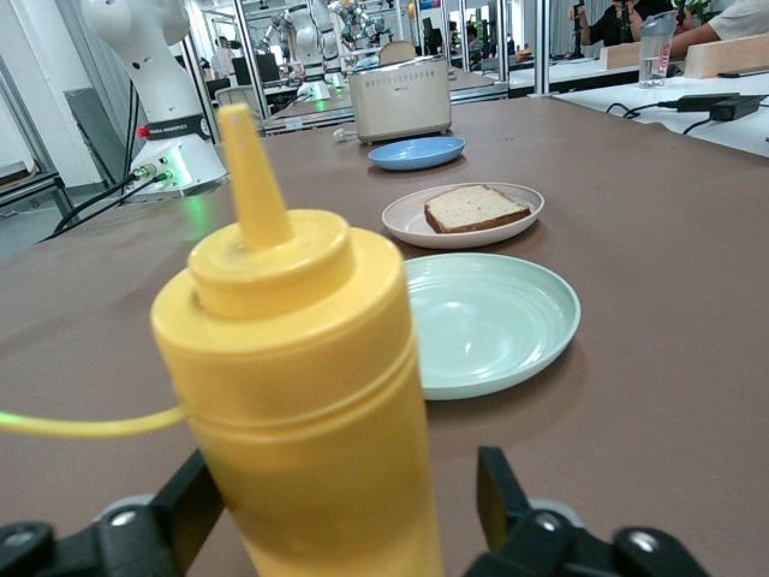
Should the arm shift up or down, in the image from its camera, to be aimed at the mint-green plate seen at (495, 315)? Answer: up
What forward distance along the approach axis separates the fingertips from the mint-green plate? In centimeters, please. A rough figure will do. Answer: ~21 centimeters
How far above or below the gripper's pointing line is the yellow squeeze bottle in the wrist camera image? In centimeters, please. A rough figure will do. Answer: up by 6 centimeters
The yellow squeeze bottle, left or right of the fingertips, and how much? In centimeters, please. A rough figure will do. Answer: left by 1 centimeter
